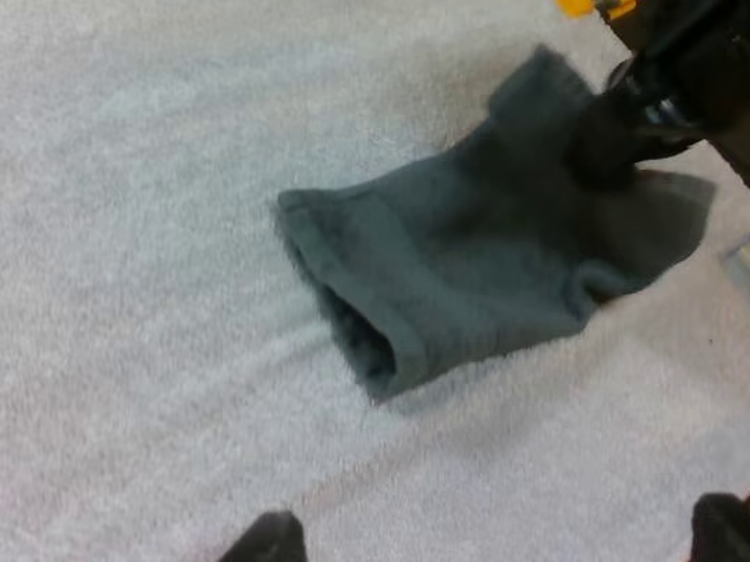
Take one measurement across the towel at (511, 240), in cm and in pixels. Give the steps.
Physical size ≈ 13.3 cm
Edges: (457, 144), (565, 335)
Size in pixels = √((565 − 457)² + (335 − 144)²) = 219 px
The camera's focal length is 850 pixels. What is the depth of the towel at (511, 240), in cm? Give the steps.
Distance = focal length × physical size ÷ size in pixels = 850 × 13.3 ÷ 219 = 51.6 cm
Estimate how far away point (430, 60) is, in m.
0.552
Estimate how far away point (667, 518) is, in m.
0.478
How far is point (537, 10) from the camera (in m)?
0.628
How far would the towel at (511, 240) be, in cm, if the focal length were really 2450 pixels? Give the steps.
Distance = focal length × physical size ÷ size in pixels = 2450 × 13.3 ÷ 219 = 148.8 cm
